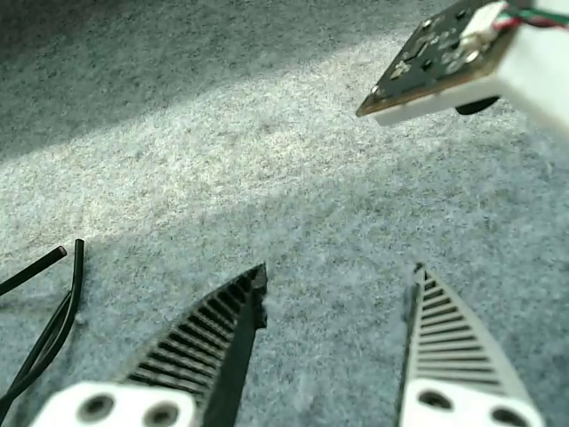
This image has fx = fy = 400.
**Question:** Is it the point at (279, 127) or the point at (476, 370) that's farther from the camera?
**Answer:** point at (279, 127)

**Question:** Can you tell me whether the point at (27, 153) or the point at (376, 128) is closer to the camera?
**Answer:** point at (376, 128)

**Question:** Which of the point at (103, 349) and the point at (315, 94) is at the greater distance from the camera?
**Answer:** point at (315, 94)

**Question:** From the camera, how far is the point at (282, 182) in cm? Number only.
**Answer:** 20.1

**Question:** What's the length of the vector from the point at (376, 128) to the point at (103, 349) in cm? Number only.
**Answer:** 16.7

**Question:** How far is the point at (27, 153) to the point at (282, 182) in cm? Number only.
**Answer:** 16.8

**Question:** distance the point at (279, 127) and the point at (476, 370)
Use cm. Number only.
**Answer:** 16.0

